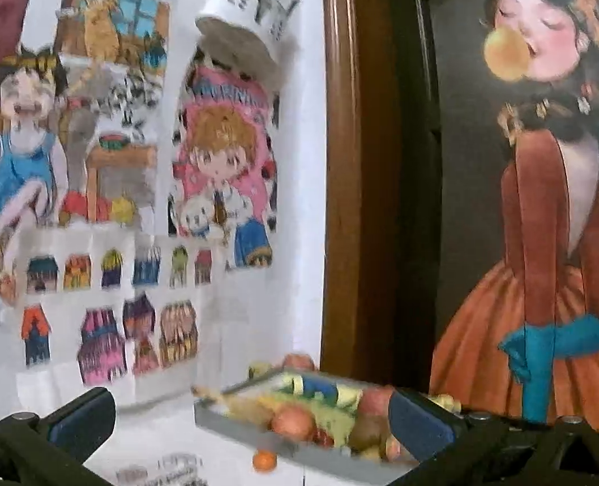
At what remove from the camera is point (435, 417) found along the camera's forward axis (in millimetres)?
99

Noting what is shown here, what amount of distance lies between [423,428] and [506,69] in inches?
38.87

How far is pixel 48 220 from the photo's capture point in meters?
0.482

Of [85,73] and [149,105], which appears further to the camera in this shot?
[149,105]

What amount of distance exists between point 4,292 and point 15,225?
86 mm

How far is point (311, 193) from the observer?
89.6cm

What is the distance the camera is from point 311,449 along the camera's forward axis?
486 millimetres

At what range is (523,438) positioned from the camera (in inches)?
2.99

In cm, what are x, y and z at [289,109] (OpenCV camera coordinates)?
(-1.7, -28.6, 87.5)

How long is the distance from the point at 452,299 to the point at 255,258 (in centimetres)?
46.5

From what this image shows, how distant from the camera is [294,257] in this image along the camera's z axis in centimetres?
90.1

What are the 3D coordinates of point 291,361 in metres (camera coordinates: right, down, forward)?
(-0.013, 0.236, 0.820)

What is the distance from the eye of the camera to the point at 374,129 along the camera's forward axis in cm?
88.3

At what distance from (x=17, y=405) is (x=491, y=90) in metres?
1.090

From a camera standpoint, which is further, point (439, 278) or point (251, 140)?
point (439, 278)

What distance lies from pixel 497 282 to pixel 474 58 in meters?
0.526

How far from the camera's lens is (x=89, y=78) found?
51.6 centimetres

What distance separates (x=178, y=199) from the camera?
0.656 meters

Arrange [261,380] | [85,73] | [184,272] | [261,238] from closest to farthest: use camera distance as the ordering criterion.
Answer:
[85,73] < [184,272] < [261,380] < [261,238]

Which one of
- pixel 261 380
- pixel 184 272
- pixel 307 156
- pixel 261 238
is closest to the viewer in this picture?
pixel 184 272

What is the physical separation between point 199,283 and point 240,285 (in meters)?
0.101

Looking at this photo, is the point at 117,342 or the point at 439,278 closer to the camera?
the point at 117,342

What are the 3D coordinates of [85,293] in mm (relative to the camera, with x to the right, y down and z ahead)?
(-291, 65, 524)
